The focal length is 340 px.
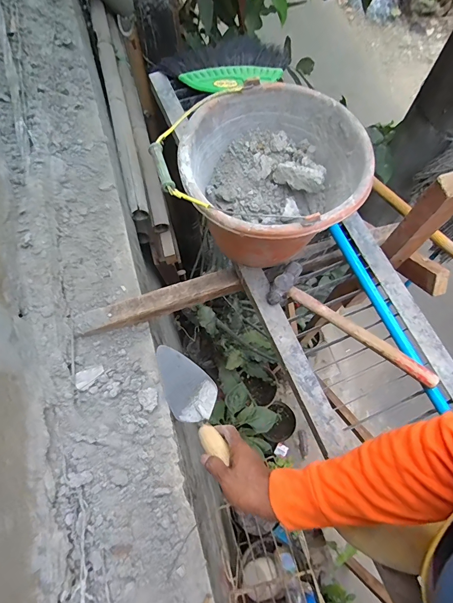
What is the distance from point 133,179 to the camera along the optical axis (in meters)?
0.969

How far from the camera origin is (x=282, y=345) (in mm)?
579

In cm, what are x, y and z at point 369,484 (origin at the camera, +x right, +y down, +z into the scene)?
(16.2, 20.7, 38.5)

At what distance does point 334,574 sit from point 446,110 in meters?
1.909

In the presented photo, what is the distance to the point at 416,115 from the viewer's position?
1252mm

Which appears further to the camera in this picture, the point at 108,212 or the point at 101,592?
the point at 108,212

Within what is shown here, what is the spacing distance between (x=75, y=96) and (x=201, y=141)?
23.36 inches

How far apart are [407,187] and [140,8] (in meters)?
1.195

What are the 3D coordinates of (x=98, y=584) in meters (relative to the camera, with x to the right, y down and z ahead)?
(-0.185, 0.409, 0.491)

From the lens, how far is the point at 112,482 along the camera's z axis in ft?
1.785

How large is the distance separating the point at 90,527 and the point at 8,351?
28.7 cm

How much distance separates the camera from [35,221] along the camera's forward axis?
2.131ft

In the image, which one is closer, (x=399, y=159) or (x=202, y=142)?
(x=202, y=142)

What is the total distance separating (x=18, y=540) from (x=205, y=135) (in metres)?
0.591

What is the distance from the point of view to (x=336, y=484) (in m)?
0.401

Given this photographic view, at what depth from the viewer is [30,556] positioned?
419 mm

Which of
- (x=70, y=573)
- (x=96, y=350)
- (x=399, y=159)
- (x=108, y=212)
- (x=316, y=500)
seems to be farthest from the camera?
(x=399, y=159)

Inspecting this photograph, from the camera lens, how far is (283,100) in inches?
21.51

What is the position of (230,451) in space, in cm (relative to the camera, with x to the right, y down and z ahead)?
(0.6, 22.2, 50.5)

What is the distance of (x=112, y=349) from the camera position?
0.659m

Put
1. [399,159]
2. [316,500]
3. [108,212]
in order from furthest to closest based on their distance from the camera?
[399,159], [108,212], [316,500]

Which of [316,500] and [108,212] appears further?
[108,212]

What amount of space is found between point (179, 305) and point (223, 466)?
309 millimetres
